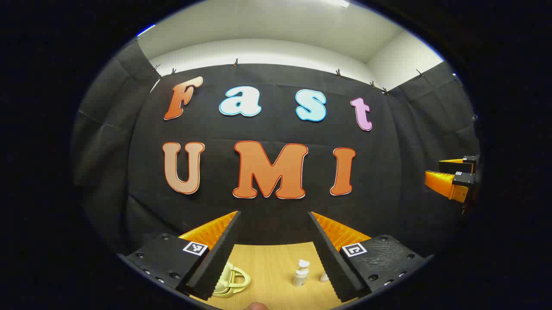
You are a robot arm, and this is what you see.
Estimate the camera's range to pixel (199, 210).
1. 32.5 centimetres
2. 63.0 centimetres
2
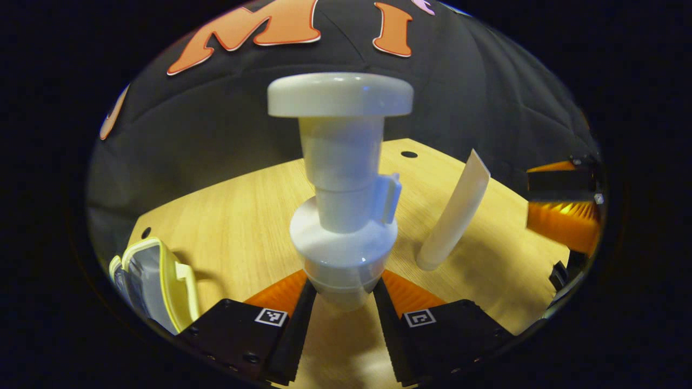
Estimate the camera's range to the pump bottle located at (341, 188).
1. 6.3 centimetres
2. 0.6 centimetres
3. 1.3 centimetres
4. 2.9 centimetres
1
